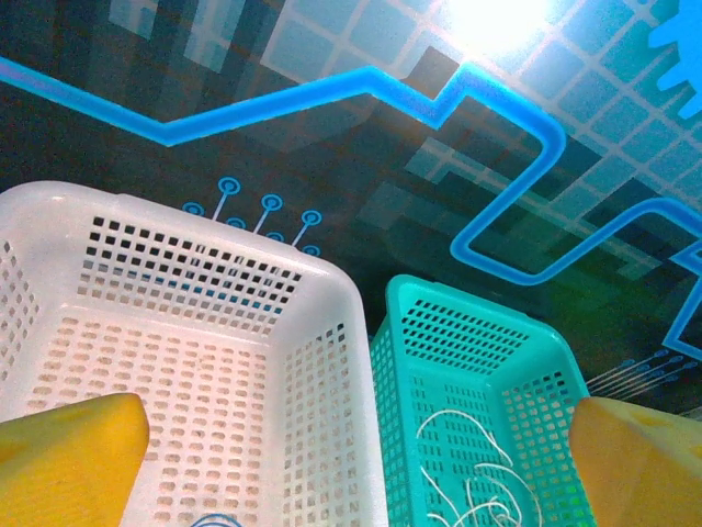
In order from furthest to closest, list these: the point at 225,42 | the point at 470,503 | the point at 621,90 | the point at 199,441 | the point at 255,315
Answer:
the point at 470,503
the point at 255,315
the point at 199,441
the point at 621,90
the point at 225,42

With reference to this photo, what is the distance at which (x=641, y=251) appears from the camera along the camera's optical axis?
42.3cm

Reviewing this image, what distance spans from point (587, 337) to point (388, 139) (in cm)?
40.5

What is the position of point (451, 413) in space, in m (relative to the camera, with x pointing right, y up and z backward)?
(0.114, -0.171, -0.484)

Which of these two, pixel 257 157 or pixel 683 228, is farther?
pixel 683 228

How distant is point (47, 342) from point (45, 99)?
172 millimetres

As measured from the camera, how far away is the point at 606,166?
1.123 ft

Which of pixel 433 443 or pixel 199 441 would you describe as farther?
pixel 433 443

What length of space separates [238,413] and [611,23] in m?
0.387

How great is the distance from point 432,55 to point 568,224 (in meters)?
0.213

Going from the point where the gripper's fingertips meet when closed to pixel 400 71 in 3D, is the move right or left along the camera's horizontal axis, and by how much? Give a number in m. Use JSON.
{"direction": "right", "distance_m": 0.031}

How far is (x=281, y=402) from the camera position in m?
0.375

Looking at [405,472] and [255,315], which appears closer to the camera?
[405,472]

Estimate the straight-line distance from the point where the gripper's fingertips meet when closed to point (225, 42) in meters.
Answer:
0.250

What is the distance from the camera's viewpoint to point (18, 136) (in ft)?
0.992

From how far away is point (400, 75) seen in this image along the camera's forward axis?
0.918 feet

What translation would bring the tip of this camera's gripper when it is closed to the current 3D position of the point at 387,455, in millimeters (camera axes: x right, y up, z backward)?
(28, -119, -247)

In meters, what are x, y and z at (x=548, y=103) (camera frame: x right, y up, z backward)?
(0.140, 0.112, -0.299)

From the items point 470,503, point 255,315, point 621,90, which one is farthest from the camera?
point 470,503

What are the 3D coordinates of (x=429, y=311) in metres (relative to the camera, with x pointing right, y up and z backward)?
(0.082, -0.050, -0.447)

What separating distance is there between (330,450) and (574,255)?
0.982 ft

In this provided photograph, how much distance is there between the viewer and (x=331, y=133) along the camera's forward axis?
310 millimetres

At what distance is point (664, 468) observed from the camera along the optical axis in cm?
6.7

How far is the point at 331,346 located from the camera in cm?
36.2

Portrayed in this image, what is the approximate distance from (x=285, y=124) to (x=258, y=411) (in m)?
0.236

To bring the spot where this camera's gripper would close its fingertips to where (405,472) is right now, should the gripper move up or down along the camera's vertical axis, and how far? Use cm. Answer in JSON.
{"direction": "down", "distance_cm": 11.2}

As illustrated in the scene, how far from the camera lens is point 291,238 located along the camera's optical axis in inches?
15.38
